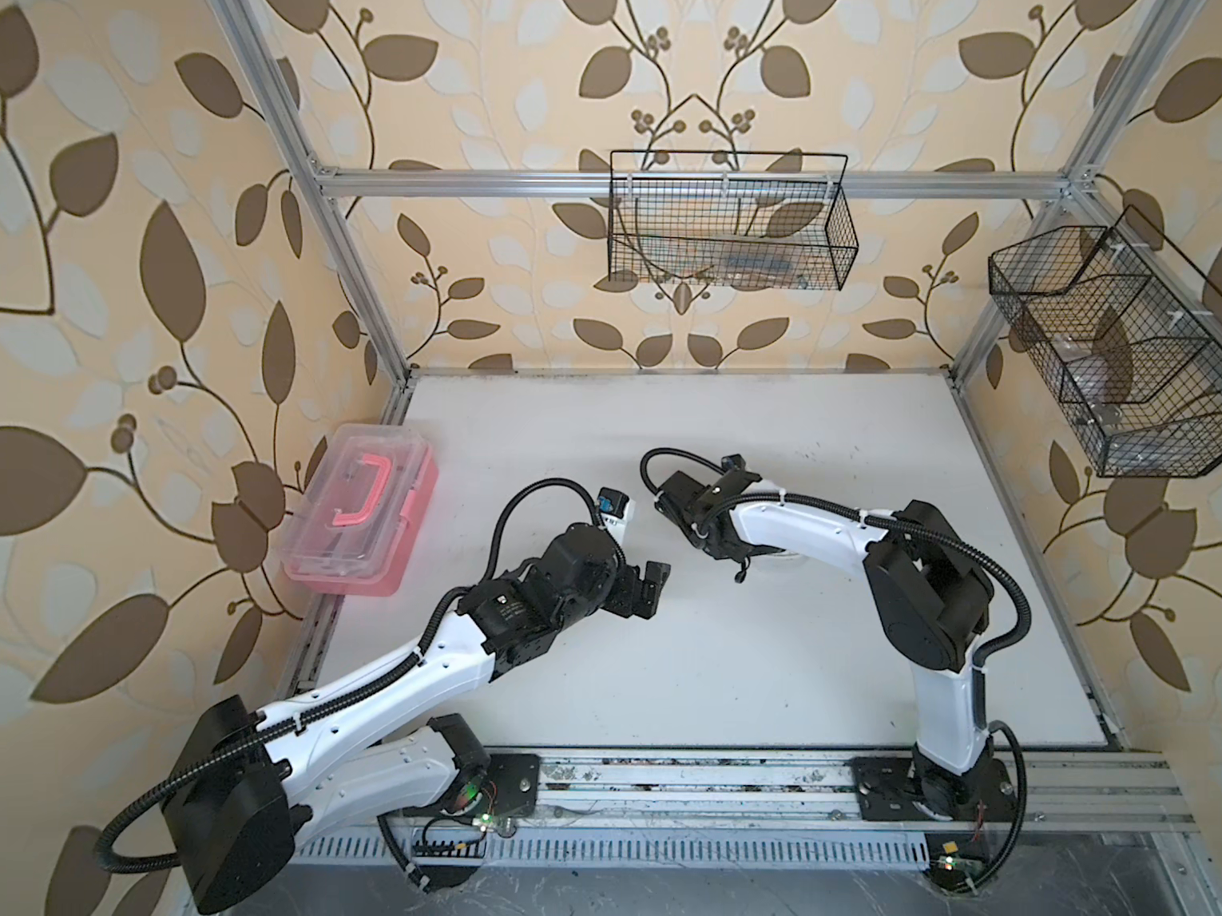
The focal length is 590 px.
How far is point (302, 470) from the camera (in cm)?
93.8
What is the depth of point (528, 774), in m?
0.76
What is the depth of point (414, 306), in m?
1.14
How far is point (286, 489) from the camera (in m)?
0.90
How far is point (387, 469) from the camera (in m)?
0.93
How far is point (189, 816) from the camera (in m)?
0.43
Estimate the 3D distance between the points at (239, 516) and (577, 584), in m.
0.53
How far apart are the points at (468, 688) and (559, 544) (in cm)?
15.2
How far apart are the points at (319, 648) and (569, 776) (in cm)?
43.4
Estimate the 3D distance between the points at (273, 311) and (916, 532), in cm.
90.1
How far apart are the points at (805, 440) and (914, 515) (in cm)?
57.9
